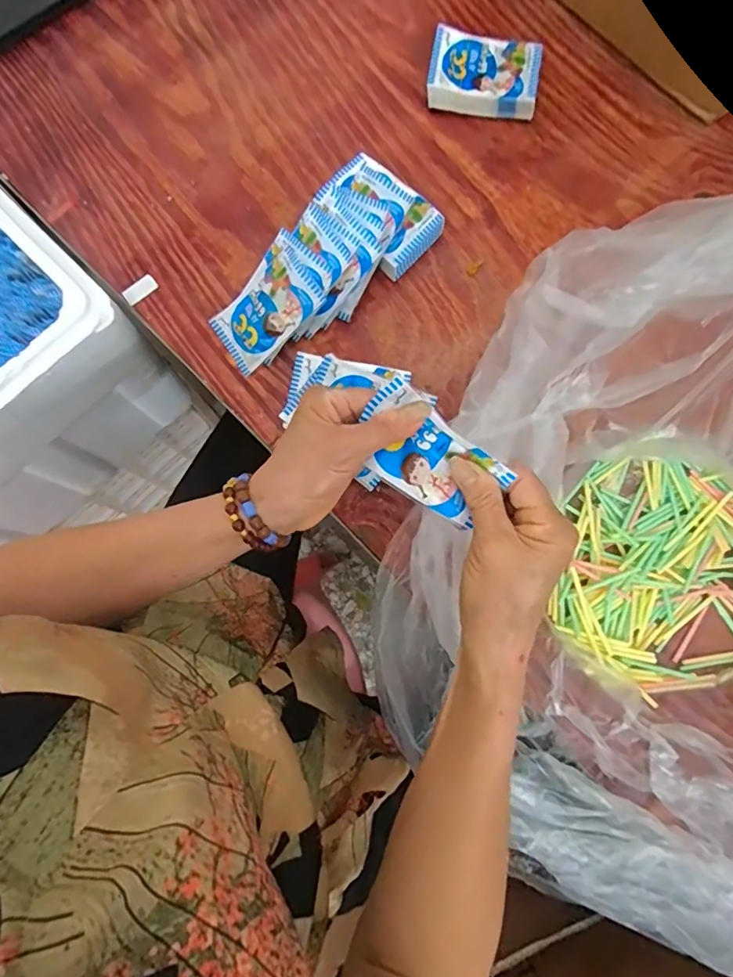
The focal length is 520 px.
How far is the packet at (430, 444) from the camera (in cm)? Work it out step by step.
Opposite edges: (386, 382), (508, 490)
True size: about 10.3 cm
Size in the image = sqrt((508 - 386)^2 + (490 - 382)^2) = 163 px
Depth = focal length * true size / size in the image = 520 * 10.3 / 163 = 32.9 cm
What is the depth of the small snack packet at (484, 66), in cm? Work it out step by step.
Opposite edges: (429, 65), (538, 84)
True size: about 11.1 cm
Size in the image = sqrt((538 - 429)^2 + (84 - 65)^2) = 111 px
Depth = focal length * true size / size in the image = 520 * 11.1 / 111 = 52.0 cm
